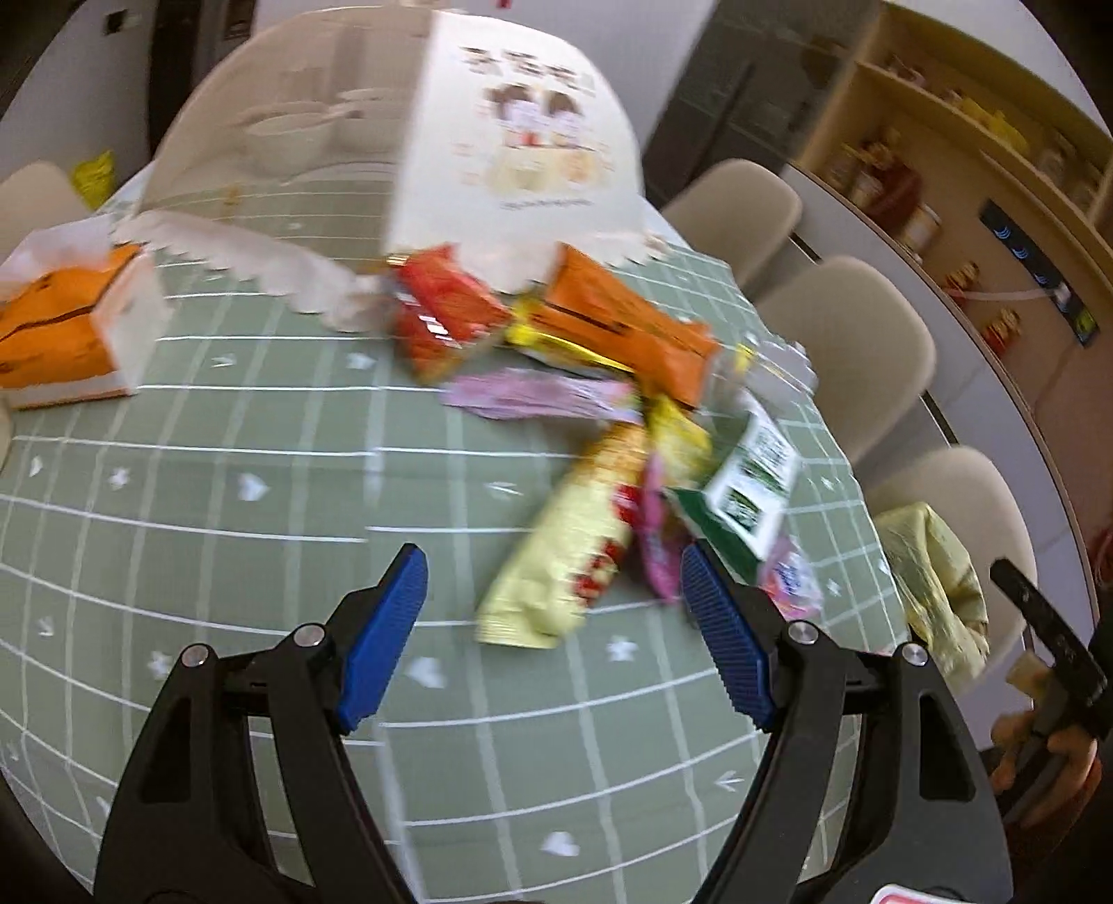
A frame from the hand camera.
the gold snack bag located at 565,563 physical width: 4.7 cm
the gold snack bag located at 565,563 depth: 19.2 cm
